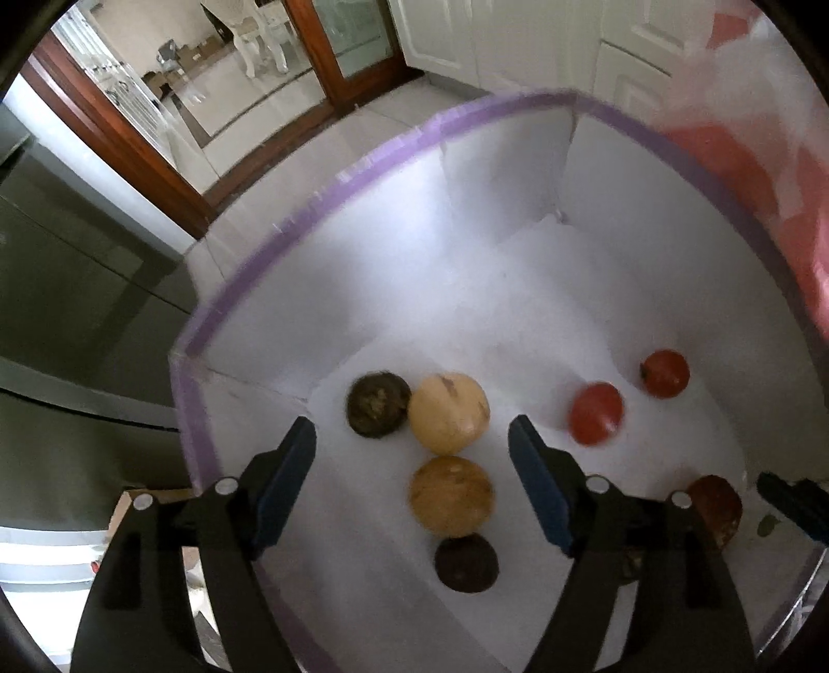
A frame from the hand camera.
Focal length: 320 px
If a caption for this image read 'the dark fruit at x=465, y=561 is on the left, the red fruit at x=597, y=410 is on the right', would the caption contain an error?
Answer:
No
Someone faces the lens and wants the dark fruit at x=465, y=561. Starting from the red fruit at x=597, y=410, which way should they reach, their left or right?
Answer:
Right
